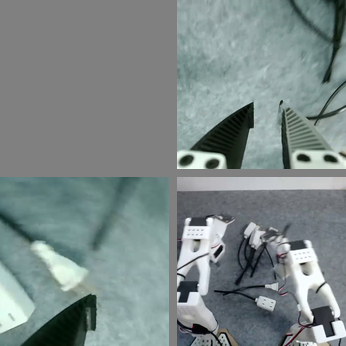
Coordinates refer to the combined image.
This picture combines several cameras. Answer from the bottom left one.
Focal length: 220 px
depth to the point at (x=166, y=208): 14.5 cm
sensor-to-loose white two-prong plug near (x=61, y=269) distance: 16.4 cm
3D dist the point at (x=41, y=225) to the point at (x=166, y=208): 8.7 cm
